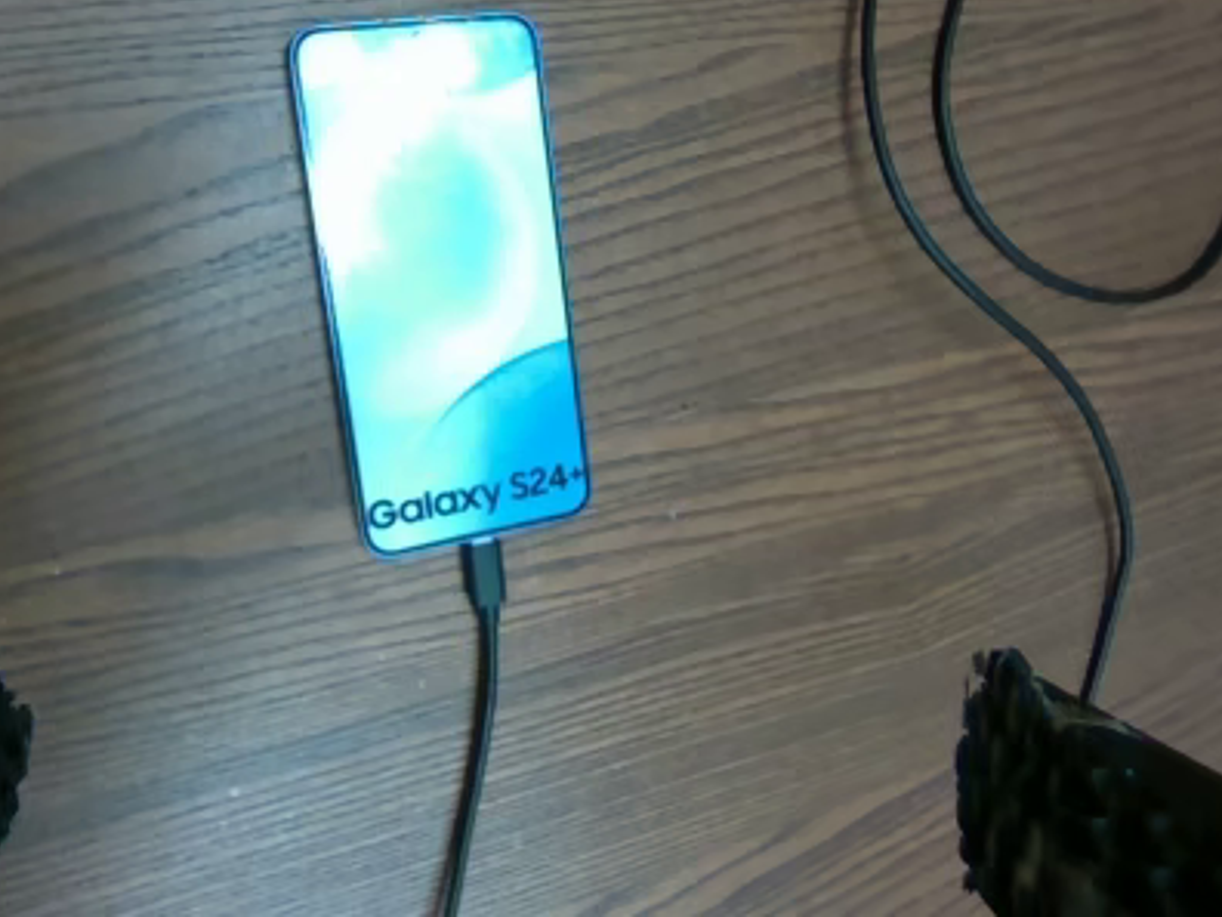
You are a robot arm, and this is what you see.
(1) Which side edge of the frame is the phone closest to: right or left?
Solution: left
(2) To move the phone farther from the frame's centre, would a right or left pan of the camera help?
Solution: right
